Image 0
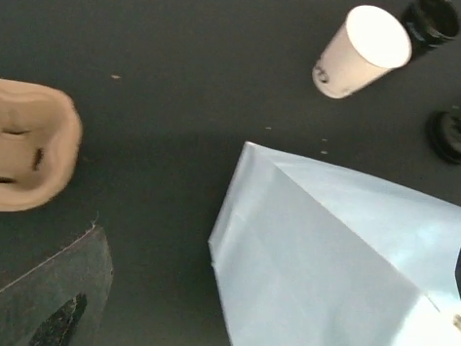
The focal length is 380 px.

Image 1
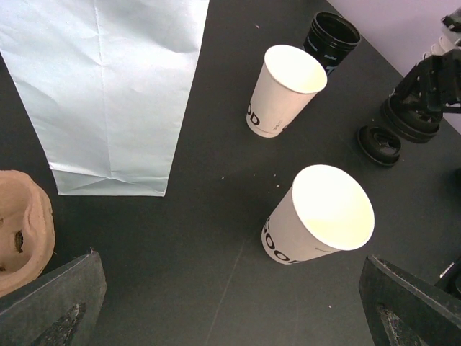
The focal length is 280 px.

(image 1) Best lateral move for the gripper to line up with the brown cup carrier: left.
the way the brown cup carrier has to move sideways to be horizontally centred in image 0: right.
